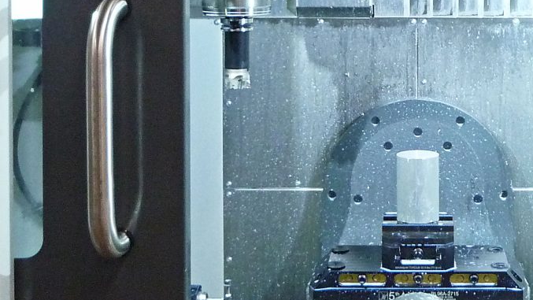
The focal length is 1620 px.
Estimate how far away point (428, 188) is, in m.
2.069
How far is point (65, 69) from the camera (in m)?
1.711
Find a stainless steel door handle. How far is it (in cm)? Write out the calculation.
Pixel: (103, 128)
Edge pixels: (103, 0), (105, 257)
Size in pixels = √((105 - 103)² + (257 - 0)²) = 257 px
Actual size ≈ 26.3 cm
Distance from the camera = focal length × actual size / size in pixels = 1620 × 26.3 / 257 = 165.8 cm
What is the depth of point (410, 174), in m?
2.066
